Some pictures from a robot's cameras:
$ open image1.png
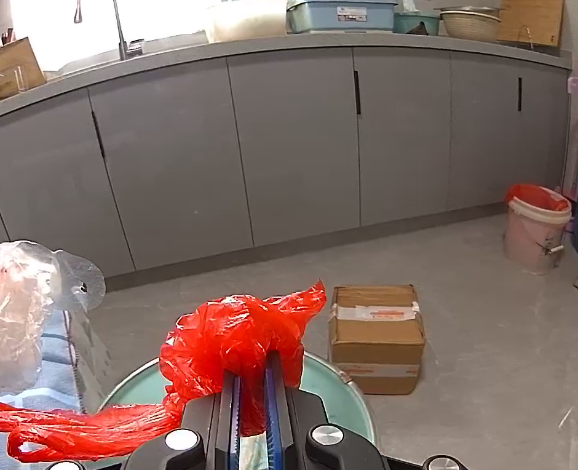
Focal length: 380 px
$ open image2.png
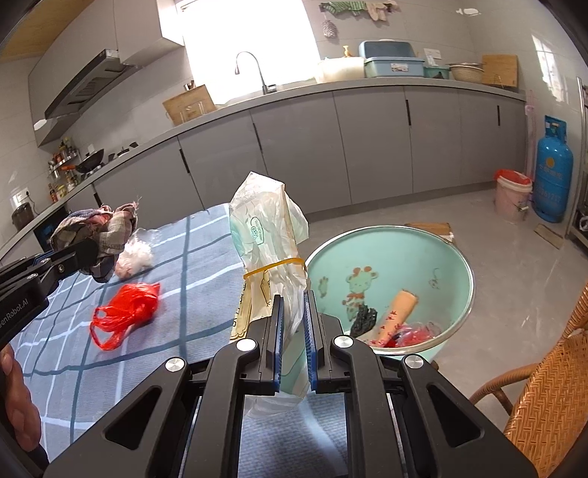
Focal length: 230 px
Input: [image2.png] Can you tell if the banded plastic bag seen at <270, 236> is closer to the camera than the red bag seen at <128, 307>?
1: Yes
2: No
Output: 1
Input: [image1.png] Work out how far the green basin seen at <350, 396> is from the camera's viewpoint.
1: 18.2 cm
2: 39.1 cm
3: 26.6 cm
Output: 3
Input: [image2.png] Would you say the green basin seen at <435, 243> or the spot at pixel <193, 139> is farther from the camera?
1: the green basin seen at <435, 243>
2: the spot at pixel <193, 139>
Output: 2
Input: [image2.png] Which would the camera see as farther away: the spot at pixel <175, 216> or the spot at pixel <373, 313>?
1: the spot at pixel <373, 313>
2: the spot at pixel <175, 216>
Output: 2
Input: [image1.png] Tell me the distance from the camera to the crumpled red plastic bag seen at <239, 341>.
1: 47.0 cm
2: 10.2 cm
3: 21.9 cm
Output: 2
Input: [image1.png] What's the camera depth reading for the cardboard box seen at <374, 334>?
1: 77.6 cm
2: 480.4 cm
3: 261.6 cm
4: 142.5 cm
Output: 1
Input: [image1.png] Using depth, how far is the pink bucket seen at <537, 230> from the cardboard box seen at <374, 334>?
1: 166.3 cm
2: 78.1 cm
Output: 2
